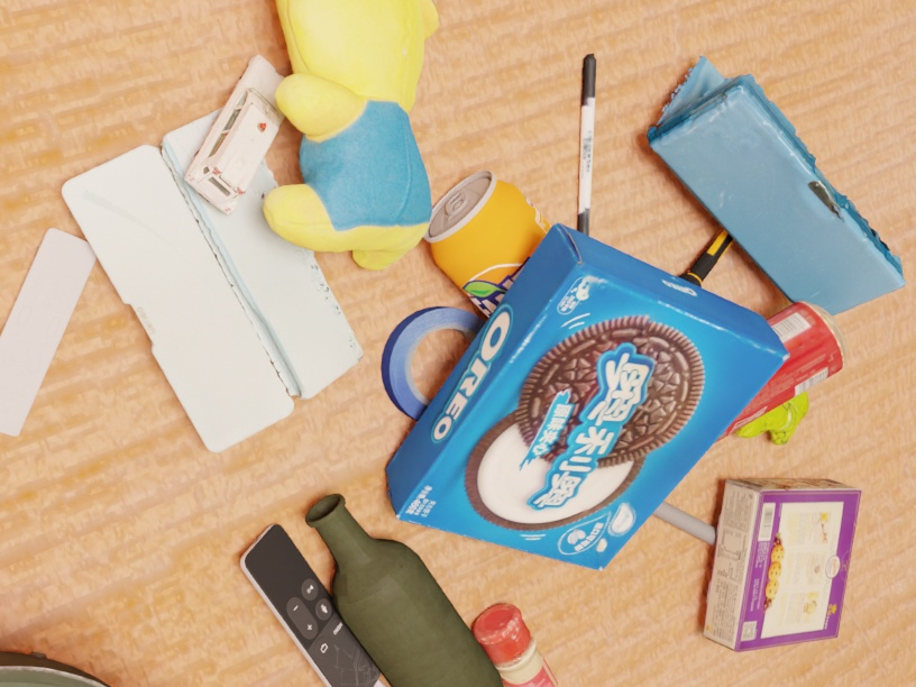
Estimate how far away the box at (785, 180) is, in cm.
83.7
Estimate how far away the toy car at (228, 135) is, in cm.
65.7
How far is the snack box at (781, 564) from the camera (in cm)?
92.1
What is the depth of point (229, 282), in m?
0.651
